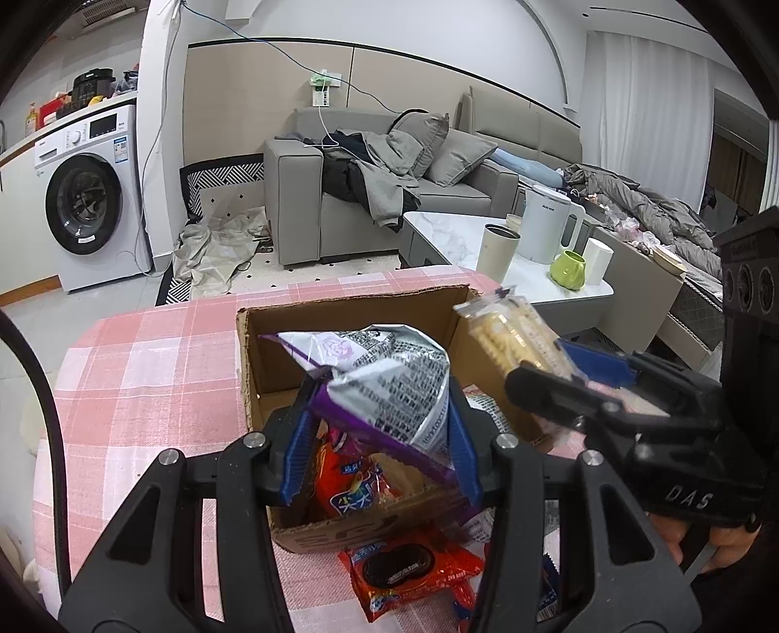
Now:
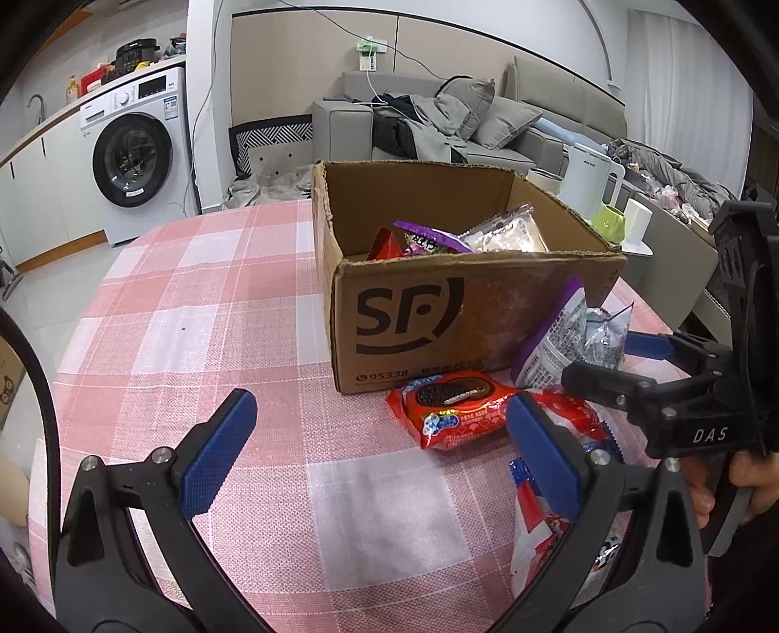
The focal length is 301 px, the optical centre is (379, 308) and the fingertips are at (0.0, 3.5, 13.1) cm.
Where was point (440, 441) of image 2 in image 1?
[385, 607]
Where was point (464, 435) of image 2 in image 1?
[408, 600]
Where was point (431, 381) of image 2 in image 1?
[377, 550]
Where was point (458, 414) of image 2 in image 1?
[400, 593]
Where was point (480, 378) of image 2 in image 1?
[422, 545]
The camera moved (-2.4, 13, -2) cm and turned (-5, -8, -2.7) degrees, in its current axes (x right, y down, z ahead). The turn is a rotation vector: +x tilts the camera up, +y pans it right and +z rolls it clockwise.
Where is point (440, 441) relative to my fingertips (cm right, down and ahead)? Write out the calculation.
In image 1: (385, 607)
Lens distortion: too large to triangulate
Depth by eye: about 17.6 cm
Right of the camera: about 3.9 cm
Down from the camera: about 8.5 cm
From the fingertips = (right, down, depth) - fingertips = (3.9, 8.5, 17.6) - (0.0, 3.5, 13.1) = (3.9, 5.0, 4.5) cm
Is that point where the fingertips would close? no
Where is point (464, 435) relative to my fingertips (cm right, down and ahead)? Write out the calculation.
In image 1: (408, 600)
Lens distortion: too large to triangulate
Depth by eye: about 17.8 cm
Right of the camera: about 5.5 cm
Down from the camera: about 8.2 cm
From the fingertips = (right, down, depth) - fingertips = (5.5, 8.2, 17.8) - (0.0, 3.5, 13.1) = (5.5, 4.7, 4.7) cm
Is that point where the fingertips would close? no
